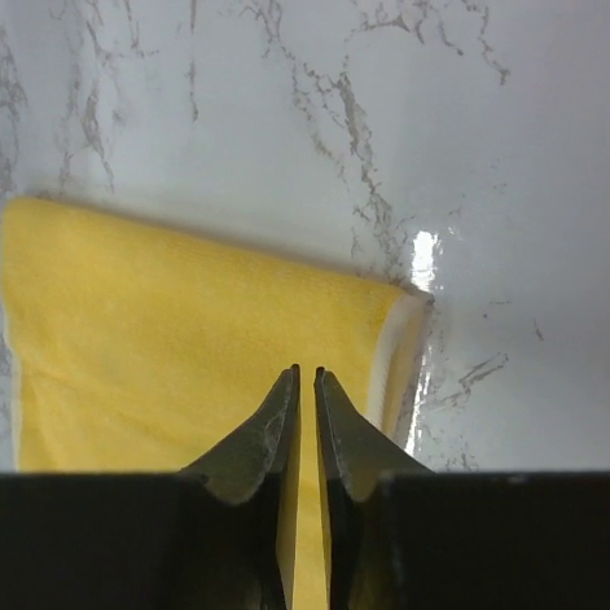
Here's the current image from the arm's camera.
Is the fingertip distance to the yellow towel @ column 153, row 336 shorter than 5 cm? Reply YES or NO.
NO
